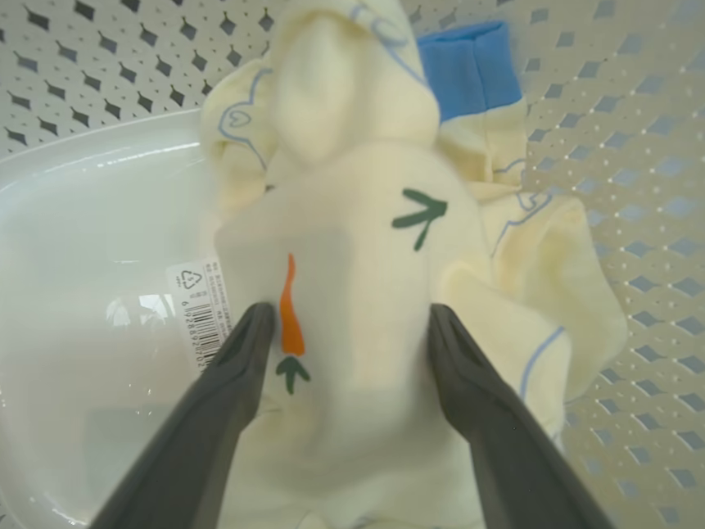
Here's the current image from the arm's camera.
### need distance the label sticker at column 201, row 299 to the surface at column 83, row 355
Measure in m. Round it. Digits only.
0.05

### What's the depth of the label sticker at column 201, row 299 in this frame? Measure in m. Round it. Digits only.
0.18

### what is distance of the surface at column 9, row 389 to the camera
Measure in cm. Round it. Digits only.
17

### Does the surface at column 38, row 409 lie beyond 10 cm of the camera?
Yep.

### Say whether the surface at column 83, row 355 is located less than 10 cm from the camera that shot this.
Nope.

